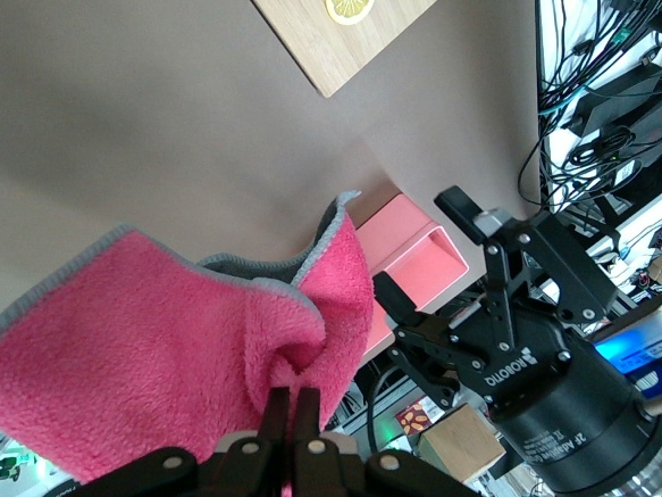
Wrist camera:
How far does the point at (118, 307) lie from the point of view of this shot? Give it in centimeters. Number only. 18.0
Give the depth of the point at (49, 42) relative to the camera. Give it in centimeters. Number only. 37.2
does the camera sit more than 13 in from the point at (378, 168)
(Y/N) Y
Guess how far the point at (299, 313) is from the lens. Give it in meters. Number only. 0.161
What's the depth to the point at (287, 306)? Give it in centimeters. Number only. 16.2
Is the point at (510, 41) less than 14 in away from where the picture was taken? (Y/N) N
